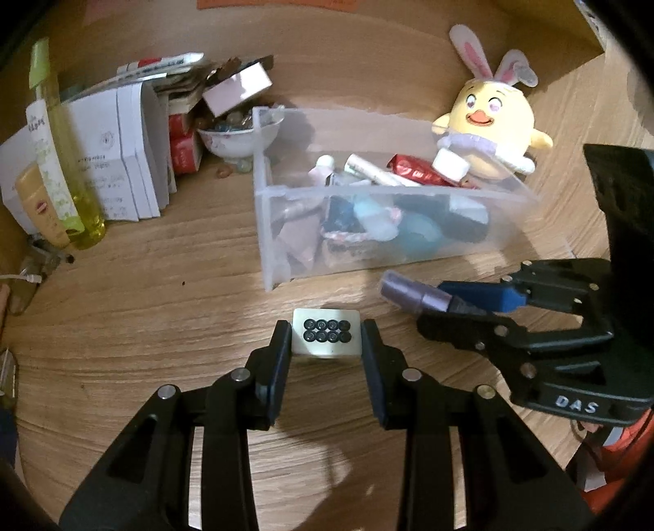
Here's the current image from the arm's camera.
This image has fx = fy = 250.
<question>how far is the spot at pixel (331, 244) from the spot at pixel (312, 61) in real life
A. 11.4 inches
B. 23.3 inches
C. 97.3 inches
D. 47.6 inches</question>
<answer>A. 11.4 inches</answer>
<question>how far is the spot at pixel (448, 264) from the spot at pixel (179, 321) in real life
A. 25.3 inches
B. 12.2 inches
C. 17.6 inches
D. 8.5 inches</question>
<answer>D. 8.5 inches</answer>
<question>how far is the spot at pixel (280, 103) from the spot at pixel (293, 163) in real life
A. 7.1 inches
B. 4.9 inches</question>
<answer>B. 4.9 inches</answer>
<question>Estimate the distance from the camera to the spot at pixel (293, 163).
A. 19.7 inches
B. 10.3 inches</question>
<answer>B. 10.3 inches</answer>
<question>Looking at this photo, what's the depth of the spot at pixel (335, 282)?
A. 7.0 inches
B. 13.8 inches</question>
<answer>A. 7.0 inches</answer>
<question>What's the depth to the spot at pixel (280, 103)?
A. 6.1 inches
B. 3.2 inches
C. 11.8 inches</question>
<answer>C. 11.8 inches</answer>
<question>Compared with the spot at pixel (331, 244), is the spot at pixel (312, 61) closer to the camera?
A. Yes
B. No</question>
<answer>B. No</answer>
